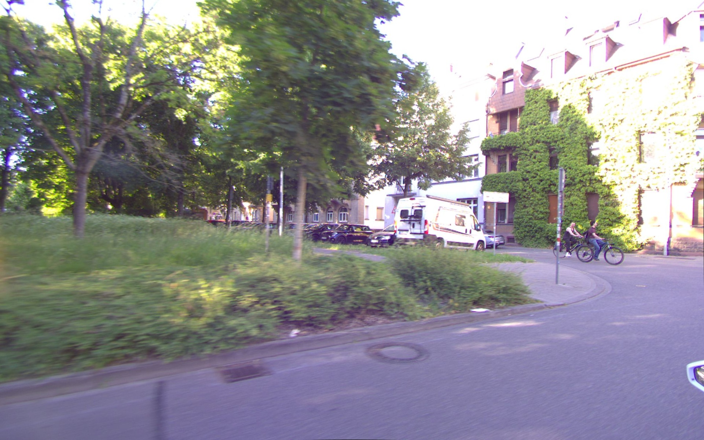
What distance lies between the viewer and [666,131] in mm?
20959

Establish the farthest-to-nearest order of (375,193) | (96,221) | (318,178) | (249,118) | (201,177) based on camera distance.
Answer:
(375,193) → (201,177) → (96,221) → (318,178) → (249,118)

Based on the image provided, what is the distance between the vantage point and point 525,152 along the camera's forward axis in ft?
89.2

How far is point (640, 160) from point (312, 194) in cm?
2491

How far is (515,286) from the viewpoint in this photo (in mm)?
6927

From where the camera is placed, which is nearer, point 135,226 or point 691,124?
point 135,226

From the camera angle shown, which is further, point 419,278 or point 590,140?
point 590,140

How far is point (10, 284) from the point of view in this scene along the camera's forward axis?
3.87 meters

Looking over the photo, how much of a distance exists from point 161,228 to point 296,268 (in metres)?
8.38

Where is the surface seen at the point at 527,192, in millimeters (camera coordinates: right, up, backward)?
(12982, 2152, -27096)

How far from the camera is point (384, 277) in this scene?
5.57m

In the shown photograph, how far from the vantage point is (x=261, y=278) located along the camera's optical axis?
16.7 ft

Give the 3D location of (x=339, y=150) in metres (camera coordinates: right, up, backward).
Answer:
(-0.26, 1.18, -6.12)

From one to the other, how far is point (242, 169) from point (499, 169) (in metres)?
21.4

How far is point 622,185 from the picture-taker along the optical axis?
2275 centimetres

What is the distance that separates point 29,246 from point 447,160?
20.0 m

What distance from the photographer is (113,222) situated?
13.1 metres

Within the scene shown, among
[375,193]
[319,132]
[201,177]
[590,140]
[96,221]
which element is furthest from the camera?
[375,193]

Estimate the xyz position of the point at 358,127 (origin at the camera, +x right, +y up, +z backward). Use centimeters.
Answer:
(5, 123, -483)

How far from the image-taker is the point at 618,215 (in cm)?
2282

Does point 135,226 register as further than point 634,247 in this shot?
No

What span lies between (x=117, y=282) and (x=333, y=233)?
17799 millimetres

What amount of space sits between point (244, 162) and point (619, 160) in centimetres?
2280
